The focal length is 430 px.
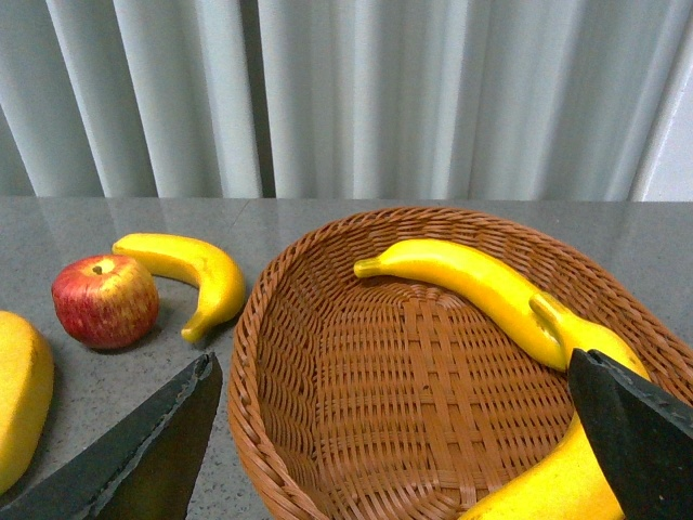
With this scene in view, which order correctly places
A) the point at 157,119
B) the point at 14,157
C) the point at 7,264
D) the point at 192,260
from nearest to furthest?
the point at 192,260
the point at 7,264
the point at 157,119
the point at 14,157

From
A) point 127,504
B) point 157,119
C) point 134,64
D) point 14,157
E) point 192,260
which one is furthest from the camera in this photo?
point 14,157

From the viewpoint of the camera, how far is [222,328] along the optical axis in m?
0.360

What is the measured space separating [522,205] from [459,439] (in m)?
0.435

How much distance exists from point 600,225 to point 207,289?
0.472 metres

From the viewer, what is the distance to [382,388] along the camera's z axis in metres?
0.288

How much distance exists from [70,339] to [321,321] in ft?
0.679

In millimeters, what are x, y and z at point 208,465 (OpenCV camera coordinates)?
(-81, 117, 250)

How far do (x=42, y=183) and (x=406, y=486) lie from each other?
0.676 metres

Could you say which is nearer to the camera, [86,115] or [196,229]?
[196,229]

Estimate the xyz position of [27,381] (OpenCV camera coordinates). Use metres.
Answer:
(-0.199, 0.073, 0.266)

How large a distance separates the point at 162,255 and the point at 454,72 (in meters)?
0.421

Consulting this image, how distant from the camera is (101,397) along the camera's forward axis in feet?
0.972

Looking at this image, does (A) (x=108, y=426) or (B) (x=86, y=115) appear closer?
(A) (x=108, y=426)

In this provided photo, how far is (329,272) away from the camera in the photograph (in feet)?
1.227

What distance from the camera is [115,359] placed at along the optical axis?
330mm

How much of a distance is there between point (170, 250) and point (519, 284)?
31.1 cm

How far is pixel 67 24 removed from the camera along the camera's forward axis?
20.53 inches

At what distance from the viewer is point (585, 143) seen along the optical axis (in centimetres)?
61.4

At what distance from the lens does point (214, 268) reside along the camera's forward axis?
1.235ft

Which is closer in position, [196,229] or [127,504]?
[127,504]

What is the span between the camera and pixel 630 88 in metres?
0.563

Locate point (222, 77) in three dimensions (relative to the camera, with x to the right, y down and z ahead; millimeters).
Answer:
(-162, -244, 556)
